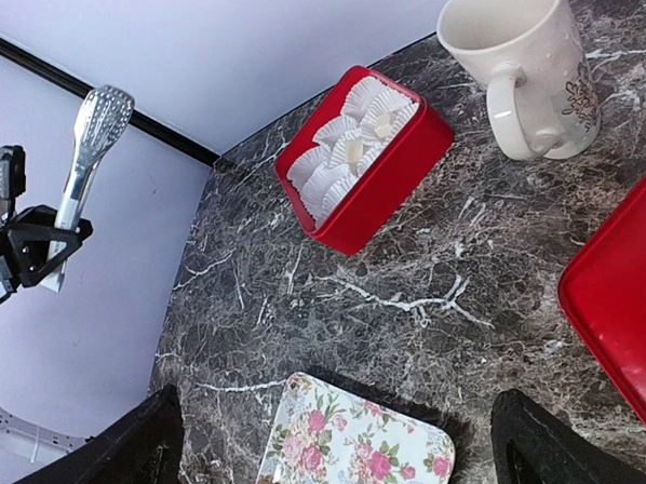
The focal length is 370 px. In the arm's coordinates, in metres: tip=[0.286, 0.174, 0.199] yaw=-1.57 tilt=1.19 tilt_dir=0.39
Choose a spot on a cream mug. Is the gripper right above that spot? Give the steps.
Cream mug: pixel (508, 0)
Where the gripper would land: (530, 414)
Gap right in the picture ≈ 0.104 m (measured in the arm's xy plane; from this camera angle, the point appears left of the landing spot)
Gap up in the picture ≈ 0.250 m
Picture right, in the arm's axes = (cos(yaw), sin(yaw)) = (cos(-1.57), sin(-1.57)) = (0.001, -1.000)
Picture up, in the arm's axes = (-sin(yaw), cos(yaw)) = (1.000, 0.001)
Move = gap right × picture right + gap up × picture up = 0.104 × (0.001, -1.000) + 0.250 × (1.000, 0.001) = (0.250, -0.104) m
Target = tip + move = (0.286, 0.174) + (0.250, -0.104) = (0.536, 0.070) m
Length of the move = √(0.250² + (-0.104)²) = 0.271 m
Lined up (within 0.02 m)? 0.271 ≥ 0.02, so no
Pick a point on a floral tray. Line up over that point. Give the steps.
Floral tray: pixel (335, 439)
Where the gripper would land: (530, 414)
Gap right in the picture ≈ -0.187 m
Gap up in the picture ≈ -0.003 m
Picture right, in the arm's axes = (cos(yaw), sin(yaw)) = (cos(-1.57), sin(-1.57)) = (0.001, -1.000)
Picture up, in the arm's axes = (-sin(yaw), cos(yaw)) = (1.000, 0.001)
Move = gap right × picture right + gap up × picture up = -0.187 × (0.001, -1.000) + (-0.003) × (1.000, 0.001) = (-0.003, 0.187) m
Target = tip + move = (0.286, 0.174) + (-0.003, 0.187) = (0.283, 0.361) m
Length of the move = √((-0.003)² + 0.187²) = 0.187 m
Lined up to begin with (within 0.02 m)? 0.187 ≥ 0.02, so no
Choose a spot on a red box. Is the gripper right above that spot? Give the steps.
Red box: pixel (412, 155)
Where the gripper would land: (530, 414)
Gap right in the picture ≈ -0.049 m
Gap up in the picture ≈ 0.245 m
Picture right, in the arm's axes = (cos(yaw), sin(yaw)) = (cos(-1.57), sin(-1.57)) = (0.001, -1.000)
Picture up, in the arm's axes = (-sin(yaw), cos(yaw)) = (1.000, 0.001)
Move = gap right × picture right + gap up × picture up = -0.049 × (0.001, -1.000) + 0.245 × (1.000, 0.001) = (0.245, 0.049) m
Target = tip + move = (0.286, 0.174) + (0.245, 0.049) = (0.531, 0.223) m
Length of the move = √(0.245² + 0.049²) = 0.250 m
Lined up (within 0.02 m)? 0.250 ≥ 0.02, so no
